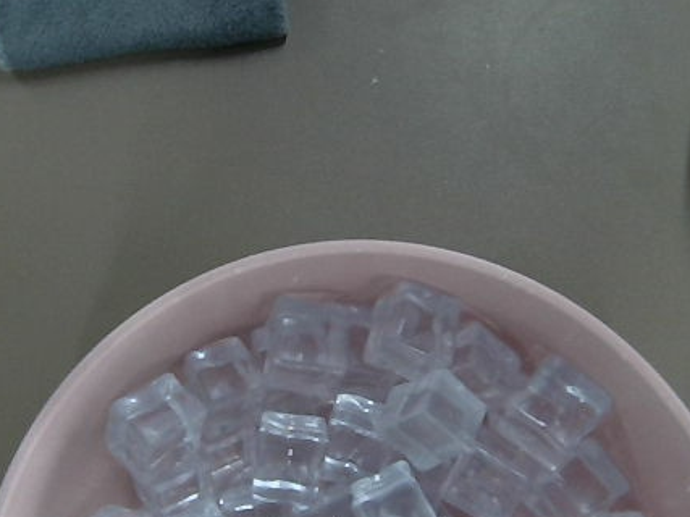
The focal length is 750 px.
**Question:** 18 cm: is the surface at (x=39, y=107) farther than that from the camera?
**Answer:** Yes.

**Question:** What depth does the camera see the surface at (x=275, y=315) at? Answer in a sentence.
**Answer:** The surface at (x=275, y=315) appears at a camera distance of 22.9 cm.

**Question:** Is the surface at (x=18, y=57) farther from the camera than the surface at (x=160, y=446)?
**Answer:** Yes.

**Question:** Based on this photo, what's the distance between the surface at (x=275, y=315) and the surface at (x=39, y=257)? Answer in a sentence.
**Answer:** The vector from the surface at (x=275, y=315) to the surface at (x=39, y=257) has a length of 12.8 cm.

